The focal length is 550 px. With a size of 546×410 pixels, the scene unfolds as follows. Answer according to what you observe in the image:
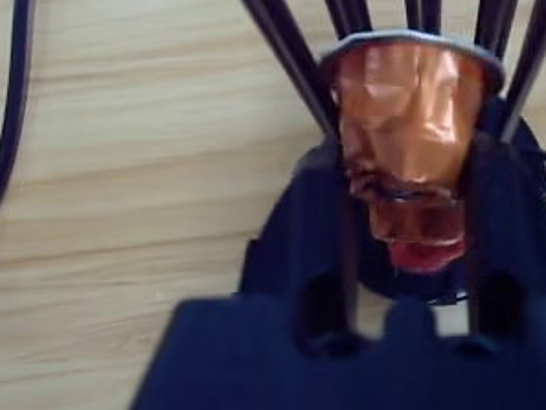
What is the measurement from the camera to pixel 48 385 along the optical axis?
0.914 feet

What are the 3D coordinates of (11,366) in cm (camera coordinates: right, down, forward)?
(-11.4, 7.2, 28.4)

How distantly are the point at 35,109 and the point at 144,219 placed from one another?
3.29 inches

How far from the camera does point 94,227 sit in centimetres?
28.9

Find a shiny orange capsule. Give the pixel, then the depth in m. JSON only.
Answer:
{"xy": [401, 136], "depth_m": 0.100}

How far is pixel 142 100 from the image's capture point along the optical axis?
0.296 m

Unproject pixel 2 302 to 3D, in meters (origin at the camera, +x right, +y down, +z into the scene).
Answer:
(-0.121, 0.044, 0.292)

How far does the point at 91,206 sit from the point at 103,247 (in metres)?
0.021

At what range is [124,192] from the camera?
28.8cm

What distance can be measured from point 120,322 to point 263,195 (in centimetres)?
8.5

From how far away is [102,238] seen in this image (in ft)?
0.940

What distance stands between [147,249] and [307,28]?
13.4cm

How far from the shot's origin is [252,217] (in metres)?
0.271

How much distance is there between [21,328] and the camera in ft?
0.941

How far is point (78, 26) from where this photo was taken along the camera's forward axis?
1.027 ft
